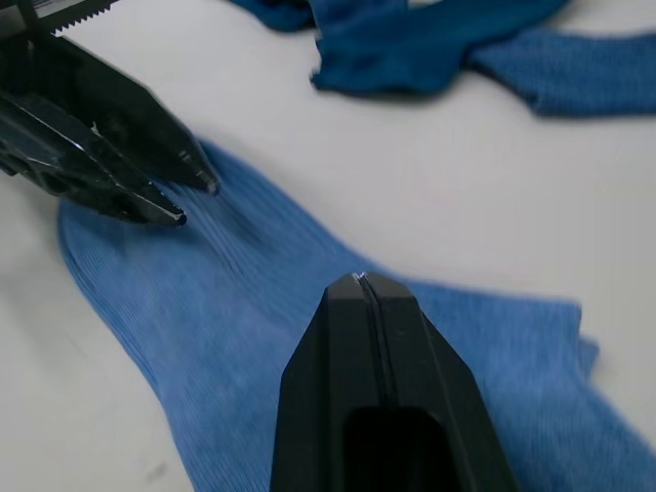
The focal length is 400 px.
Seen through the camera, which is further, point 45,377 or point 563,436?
point 45,377

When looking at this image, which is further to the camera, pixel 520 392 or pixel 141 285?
pixel 141 285

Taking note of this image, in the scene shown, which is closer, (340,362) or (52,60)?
(340,362)

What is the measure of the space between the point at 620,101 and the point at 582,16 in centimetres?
9.4

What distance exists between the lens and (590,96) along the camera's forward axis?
0.602ft

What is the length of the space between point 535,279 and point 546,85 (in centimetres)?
11.9

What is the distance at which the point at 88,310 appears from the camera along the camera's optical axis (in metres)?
0.138

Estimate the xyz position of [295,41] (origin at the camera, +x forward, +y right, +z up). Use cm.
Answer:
(27.8, -2.3, 14.3)

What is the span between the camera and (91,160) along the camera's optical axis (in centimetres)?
12.9

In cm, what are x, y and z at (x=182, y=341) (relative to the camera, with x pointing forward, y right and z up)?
(12.3, -4.5, -3.0)

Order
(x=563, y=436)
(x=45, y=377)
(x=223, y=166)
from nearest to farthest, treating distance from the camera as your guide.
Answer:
(x=563, y=436), (x=45, y=377), (x=223, y=166)

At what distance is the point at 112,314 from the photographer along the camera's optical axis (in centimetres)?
13.7

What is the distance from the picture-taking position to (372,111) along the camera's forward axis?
0.207 metres

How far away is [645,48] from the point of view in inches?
7.78

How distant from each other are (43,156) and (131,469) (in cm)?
9.8

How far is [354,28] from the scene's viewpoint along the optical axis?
0.263 metres

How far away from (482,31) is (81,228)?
0.233 m

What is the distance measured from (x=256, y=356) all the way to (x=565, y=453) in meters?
0.081

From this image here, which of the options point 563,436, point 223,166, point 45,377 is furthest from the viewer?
point 223,166

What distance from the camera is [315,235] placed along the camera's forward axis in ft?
0.478

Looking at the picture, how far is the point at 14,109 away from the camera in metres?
0.128

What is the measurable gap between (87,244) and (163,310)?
46 mm

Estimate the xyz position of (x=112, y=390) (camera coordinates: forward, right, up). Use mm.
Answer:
(119, -65, -43)
